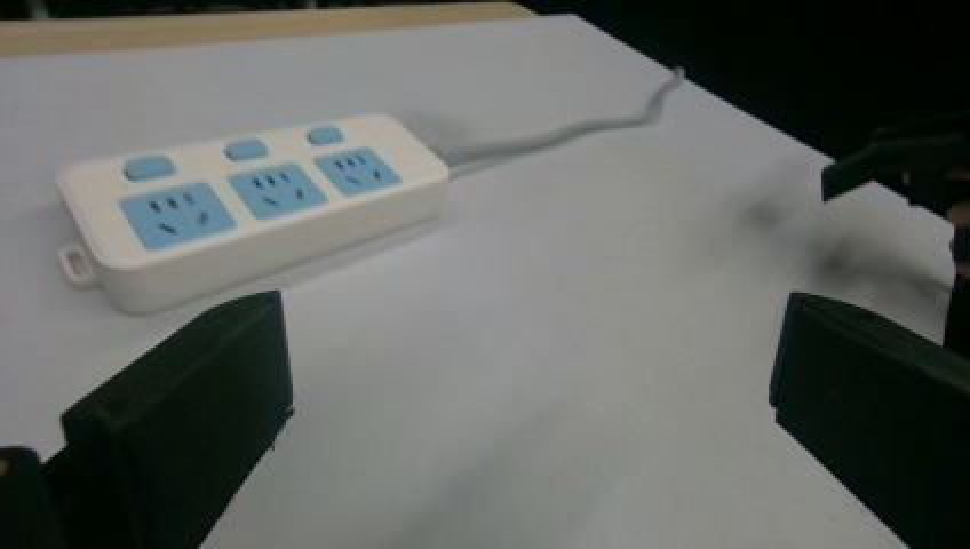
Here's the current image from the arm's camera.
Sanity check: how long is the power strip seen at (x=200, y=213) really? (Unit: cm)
approximately 15.7 centimetres

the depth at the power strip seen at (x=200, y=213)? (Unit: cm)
approximately 20.4 centimetres

